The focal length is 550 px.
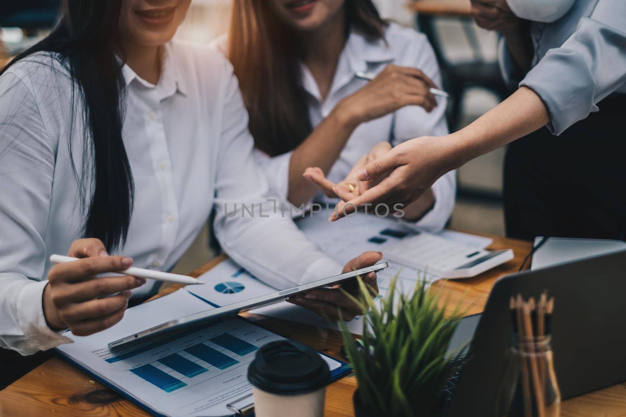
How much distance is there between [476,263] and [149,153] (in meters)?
0.63

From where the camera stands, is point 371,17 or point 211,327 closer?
point 211,327

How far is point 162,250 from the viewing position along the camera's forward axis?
1047 mm

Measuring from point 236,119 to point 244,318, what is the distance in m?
0.56

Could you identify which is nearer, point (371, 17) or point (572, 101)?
point (572, 101)

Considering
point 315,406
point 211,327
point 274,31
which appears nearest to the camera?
point 315,406

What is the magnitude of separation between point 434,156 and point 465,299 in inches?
10.3

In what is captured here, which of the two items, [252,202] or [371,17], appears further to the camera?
[371,17]

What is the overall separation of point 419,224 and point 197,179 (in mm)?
475

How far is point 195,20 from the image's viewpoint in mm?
1882

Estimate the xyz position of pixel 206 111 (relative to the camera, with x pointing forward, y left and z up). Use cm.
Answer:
(117, 22, 20)

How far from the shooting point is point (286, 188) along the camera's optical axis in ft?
4.05

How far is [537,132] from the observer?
121cm

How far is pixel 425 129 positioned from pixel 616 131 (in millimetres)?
408

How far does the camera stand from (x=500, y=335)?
54cm

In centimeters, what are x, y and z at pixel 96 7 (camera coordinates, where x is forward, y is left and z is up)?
(86, 34, 31)

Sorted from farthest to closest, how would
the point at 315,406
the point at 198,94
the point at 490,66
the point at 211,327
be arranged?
1. the point at 490,66
2. the point at 198,94
3. the point at 211,327
4. the point at 315,406

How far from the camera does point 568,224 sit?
1269 mm

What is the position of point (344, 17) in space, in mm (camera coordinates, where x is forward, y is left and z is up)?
(1446, -81, 499)

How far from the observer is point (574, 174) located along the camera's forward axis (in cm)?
117

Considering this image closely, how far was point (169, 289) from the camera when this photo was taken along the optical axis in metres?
0.95

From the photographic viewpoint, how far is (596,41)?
2.69 feet

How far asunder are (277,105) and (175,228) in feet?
1.47
